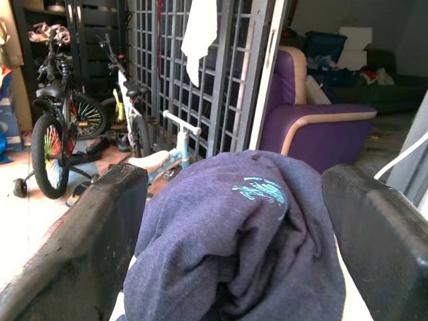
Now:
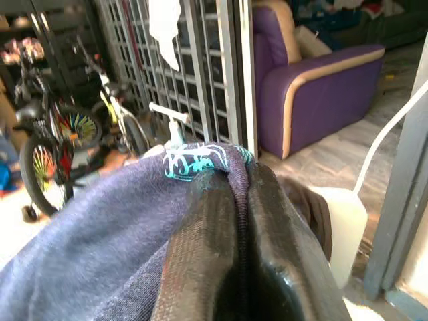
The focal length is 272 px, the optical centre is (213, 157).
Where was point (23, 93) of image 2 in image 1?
[48, 74]
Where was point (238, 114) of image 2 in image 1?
[245, 137]
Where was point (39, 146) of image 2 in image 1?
[51, 125]
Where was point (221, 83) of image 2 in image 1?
[234, 108]
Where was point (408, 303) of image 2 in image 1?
out of view
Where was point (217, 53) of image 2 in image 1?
[237, 81]
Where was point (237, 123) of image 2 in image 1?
[243, 145]
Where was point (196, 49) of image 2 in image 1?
[222, 73]
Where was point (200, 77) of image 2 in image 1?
[218, 97]
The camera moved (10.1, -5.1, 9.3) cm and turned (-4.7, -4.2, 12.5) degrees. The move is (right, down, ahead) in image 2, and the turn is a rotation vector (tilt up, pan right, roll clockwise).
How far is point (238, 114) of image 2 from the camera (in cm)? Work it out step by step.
In image 1: (245, 137)
Lens distortion: small
Without the rotation = (245, 137) rotated by (4.7, 4.2, -12.5) degrees = (258, 105)
Shift in x = 258 − 238 = 20 px
Pixels from centre = 258 − 213 = 45 px
Depth = (focal length × move right − pixels from centre × move ahead) ÷ shift = (272 × 10.1 − 45 × 9.3) ÷ 20 = (2747.2 − 418.5) ÷ 20 = 2328.7 ÷ 20 = 116.4 cm
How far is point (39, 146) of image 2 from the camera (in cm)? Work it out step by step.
In image 1: (51, 125)
Lens distortion: small
Without the rotation = (51, 125) rotated by (4.7, 4.2, -12.5) degrees = (70, 137)
Shift in x = 70 − 39 = 31 px
Pixels from centre = 70 − 213 = -143 px
Depth = (focal length × move right − pixels from centre × move ahead) ÷ shift = (272 × 10.1 − (-143) × 9.3) ÷ 31 = (2747.2 − (-1329.9)) ÷ 31 = 4077.1 ÷ 31 = 131.5 cm
